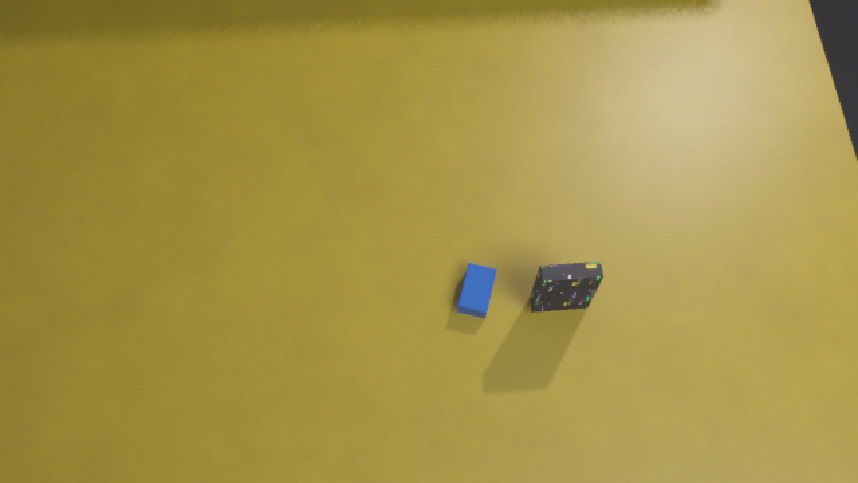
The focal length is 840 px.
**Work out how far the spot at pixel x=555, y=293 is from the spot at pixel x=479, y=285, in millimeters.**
76

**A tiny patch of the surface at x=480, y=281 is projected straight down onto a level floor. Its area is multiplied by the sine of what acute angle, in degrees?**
90

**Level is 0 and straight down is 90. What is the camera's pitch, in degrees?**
66

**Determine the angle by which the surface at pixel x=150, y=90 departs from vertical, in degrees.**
90

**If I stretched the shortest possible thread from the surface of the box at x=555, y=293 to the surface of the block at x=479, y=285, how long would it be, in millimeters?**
36

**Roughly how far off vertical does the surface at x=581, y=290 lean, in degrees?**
0

